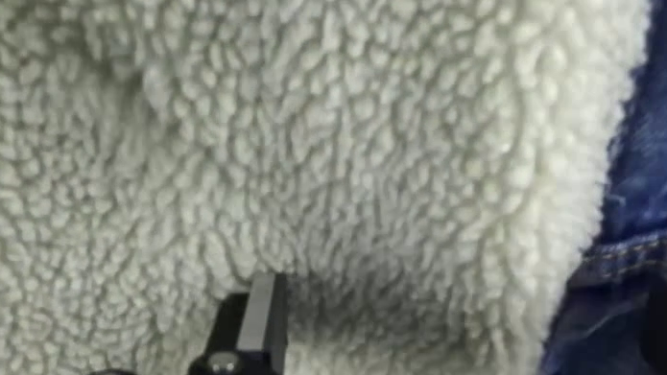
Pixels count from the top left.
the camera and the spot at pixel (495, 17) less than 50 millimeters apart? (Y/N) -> N
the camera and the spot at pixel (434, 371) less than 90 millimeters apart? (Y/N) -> N
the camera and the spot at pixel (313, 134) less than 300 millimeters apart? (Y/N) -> Y
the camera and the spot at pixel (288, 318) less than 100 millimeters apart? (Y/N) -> N
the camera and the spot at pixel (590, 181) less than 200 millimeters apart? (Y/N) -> Y
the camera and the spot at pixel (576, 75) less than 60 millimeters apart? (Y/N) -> N
